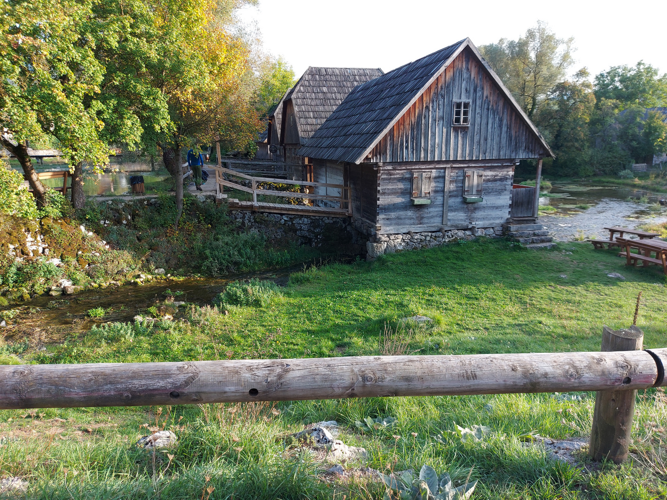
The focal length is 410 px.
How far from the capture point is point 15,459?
318 centimetres

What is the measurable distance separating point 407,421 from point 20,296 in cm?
1277

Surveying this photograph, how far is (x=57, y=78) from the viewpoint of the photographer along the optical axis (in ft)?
38.1

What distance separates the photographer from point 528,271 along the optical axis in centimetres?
1316

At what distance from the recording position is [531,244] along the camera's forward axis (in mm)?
15531

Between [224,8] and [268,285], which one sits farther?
[224,8]

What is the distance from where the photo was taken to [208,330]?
31.8ft

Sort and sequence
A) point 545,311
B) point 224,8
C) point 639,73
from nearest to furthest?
point 545,311 → point 224,8 → point 639,73

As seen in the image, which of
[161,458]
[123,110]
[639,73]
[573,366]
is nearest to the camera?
[573,366]

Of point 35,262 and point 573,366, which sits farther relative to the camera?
point 35,262

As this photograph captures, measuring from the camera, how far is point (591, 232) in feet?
59.7

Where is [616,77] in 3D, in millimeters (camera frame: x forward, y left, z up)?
(46406, -31925, 19448)

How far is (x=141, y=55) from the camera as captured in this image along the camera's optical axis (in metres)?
12.5

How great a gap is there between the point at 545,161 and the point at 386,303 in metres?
36.5

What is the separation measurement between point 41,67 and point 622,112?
47.4m

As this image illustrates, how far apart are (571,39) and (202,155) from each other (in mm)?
33793

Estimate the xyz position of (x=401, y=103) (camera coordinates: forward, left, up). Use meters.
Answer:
(14.02, -2.31, 4.99)

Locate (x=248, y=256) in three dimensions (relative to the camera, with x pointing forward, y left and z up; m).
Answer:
(16.08, 3.34, -0.24)

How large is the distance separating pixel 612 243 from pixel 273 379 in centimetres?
1565

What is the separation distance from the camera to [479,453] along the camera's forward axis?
132 inches

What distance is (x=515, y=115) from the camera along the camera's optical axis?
15148 millimetres

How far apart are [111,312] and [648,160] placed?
45405 millimetres

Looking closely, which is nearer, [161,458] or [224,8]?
[161,458]
